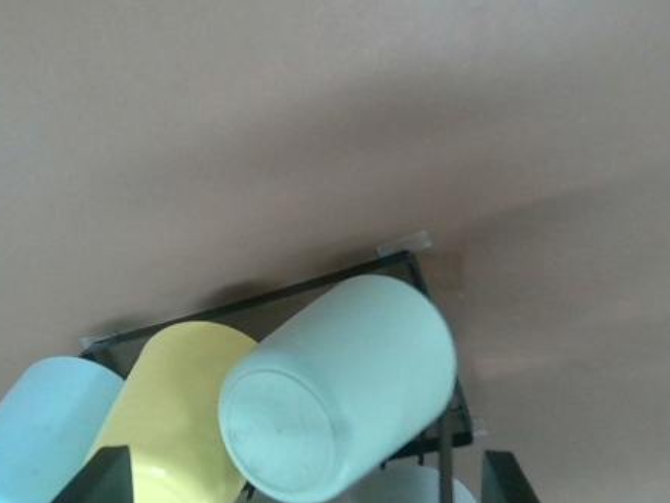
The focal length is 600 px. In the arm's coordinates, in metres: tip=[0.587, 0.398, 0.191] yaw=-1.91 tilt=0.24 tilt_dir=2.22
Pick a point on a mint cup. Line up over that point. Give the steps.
Mint cup: pixel (341, 387)
Where the gripper would land: (333, 391)
Gap right in the picture ≈ 0.002 m
Gap up in the picture ≈ -0.002 m
Picture right, in the arm's axes = (cos(yaw), sin(yaw)) = (cos(-1.91), sin(-1.91)) = (-0.333, -0.943)
Picture up, in the arm's axes = (-sin(yaw), cos(yaw)) = (0.943, -0.333)
Move = gap right * picture right + gap up * picture up = 0.002 * (-0.333, -0.943) + (-0.002) * (0.943, -0.333) = (-0.003, -0.001) m
Target = tip + move = (0.587, 0.398) + (-0.003, -0.001) = (0.584, 0.397) m
Distance to move = sqrt((-0.003)^2 + (-0.001)^2) = 0.003 m
Lined up to begin with (within 0.02 m)? 0.003 < 0.02, so yes
